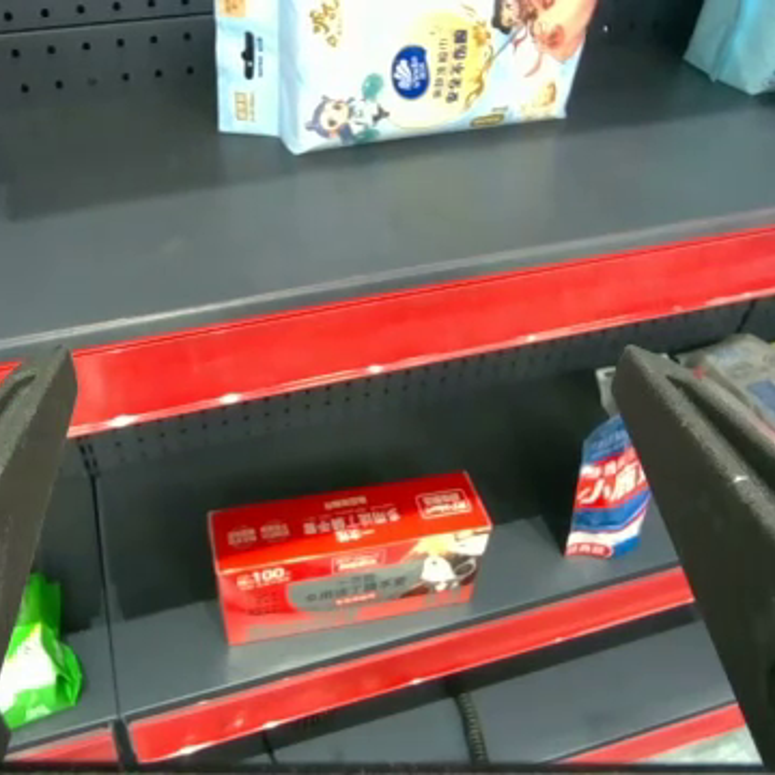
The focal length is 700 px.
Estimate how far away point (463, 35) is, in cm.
43.4
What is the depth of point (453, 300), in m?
0.363
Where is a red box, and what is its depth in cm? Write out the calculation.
Position in the image: (367, 552)
Endpoints: (218, 578), (486, 536)
Apparent size = √((486 − 218)² + (578 − 536)²) = 271 px
Physical size ≈ 23.6 cm
Depth = focal length × physical size / apparent size = 700 × 23.6 / 271 = 61.0 cm
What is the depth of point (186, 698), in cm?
62.6
